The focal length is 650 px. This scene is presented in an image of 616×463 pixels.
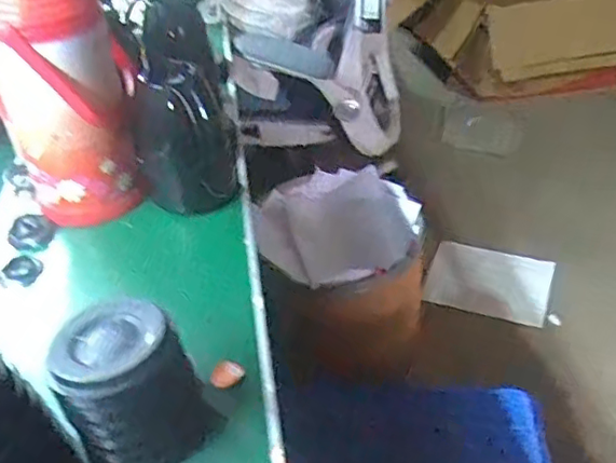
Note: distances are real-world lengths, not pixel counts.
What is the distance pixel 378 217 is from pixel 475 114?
939 mm

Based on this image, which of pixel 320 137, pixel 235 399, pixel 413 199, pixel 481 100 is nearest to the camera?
pixel 235 399

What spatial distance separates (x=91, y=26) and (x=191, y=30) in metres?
0.290

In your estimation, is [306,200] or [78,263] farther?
[306,200]

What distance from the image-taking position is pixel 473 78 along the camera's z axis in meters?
2.307

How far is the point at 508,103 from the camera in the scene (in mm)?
2328

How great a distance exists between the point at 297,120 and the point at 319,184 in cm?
17.5

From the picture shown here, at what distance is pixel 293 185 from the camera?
1591 millimetres

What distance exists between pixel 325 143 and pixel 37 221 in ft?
2.900

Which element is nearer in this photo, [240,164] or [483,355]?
[240,164]

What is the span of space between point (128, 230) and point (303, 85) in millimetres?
688

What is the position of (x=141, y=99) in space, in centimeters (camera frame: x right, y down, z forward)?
(-23.3, -18.5, 91.7)

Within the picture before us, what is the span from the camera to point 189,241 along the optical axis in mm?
923

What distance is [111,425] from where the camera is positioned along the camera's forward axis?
59.7cm

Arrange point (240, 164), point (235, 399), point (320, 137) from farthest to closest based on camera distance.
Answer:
point (320, 137), point (240, 164), point (235, 399)

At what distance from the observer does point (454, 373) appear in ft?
4.927

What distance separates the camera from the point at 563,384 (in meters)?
1.481

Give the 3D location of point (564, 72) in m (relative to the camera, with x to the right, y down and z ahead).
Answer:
(0.974, -0.602, 2.476)

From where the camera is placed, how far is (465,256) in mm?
1942

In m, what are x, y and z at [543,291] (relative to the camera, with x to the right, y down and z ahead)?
(0.687, 0.176, 1.905)

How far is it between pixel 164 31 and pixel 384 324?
30.33 inches

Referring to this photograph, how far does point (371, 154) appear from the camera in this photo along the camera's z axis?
5.450 feet

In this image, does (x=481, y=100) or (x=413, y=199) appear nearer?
(x=413, y=199)
